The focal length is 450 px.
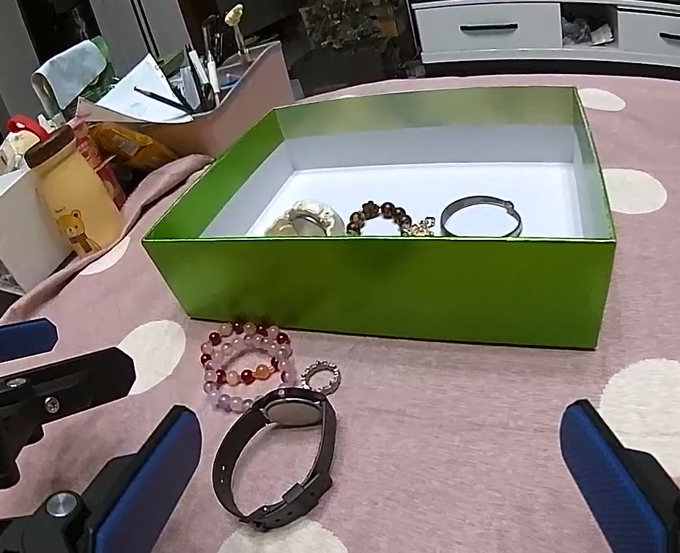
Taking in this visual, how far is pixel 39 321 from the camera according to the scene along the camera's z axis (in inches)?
8.16

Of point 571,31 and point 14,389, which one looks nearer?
point 14,389

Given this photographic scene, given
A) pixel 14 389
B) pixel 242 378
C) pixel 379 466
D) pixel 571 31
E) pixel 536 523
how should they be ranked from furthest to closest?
1. pixel 571 31
2. pixel 242 378
3. pixel 379 466
4. pixel 536 523
5. pixel 14 389

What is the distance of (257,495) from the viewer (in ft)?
0.666

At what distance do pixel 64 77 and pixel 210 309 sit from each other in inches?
21.26

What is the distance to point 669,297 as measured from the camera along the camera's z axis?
217 mm

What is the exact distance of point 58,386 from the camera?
0.400 feet

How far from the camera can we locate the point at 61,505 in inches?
2.62

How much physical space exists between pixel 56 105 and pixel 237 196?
43.5cm

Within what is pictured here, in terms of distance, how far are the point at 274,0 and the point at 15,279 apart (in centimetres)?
369.0

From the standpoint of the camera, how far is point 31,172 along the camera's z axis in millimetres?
417

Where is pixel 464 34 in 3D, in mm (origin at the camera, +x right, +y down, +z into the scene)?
(487, -993, 1607)

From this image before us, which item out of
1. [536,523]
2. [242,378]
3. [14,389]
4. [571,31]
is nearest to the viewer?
[14,389]

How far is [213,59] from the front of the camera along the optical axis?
0.569 metres

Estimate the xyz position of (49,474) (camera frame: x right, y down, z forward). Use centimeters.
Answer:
(-20.2, 13.2, 24.0)

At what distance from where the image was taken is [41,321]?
20.9 centimetres

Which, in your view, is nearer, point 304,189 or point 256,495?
point 256,495

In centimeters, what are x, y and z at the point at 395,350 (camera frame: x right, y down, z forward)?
(3.1, 4.1, 25.1)

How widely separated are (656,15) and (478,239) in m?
1.838

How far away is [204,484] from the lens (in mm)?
215

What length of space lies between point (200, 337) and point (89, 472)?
0.123 meters

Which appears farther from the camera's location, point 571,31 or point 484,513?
point 571,31

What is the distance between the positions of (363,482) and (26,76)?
4.023 metres
